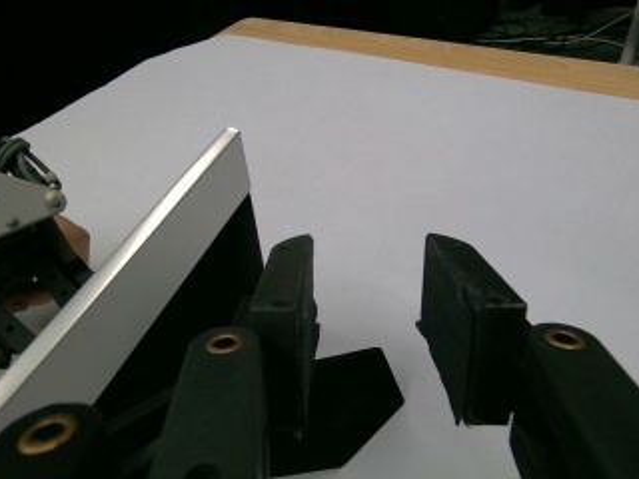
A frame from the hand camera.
Guess how far the point at (488, 202) is from the lens. Reply in plain English. The estimated depth of the point at (488, 202) from the camera is 318 mm.
Taking the point at (242, 250) as the closer one, how much farther is the point at (454, 188)? Reply in plain English. The additional distance from the camera to the point at (454, 188), beyond the point at (242, 250), is 147 mm.
Assess if the point at (538, 106) is at a larger distance from the camera than the point at (84, 298). Answer yes or no. Yes.
Check whether the point at (550, 44) lies at a greater depth than the point at (80, 300). Answer yes or no. Yes.
What is the Euclidean distance between the point at (84, 298) and the point at (80, 300)? Reply in plain English. The distance separating the point at (84, 298) and the point at (80, 300) is roughly 1 mm.
